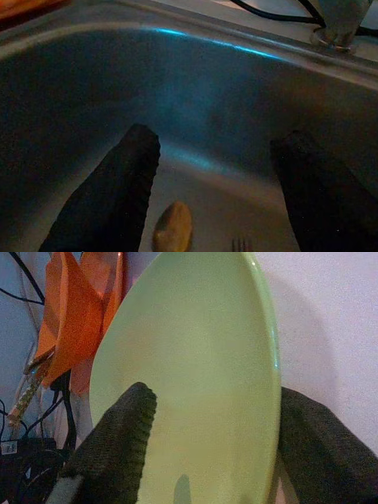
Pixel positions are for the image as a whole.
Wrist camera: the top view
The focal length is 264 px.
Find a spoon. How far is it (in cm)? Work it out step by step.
Position in the image: (172, 237)
Opposite edges: (151, 239), (191, 242)
Span in the image = sqrt((191 - 151)^2 + (242 - 239)^2) = 40 px
True span ≈ 4.2 cm
Distance = focal length * true span / span in the image = 264 * 4.2 / 40 = 27.7 cm
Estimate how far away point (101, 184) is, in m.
0.07
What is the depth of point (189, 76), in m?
0.28
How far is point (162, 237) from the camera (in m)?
0.27
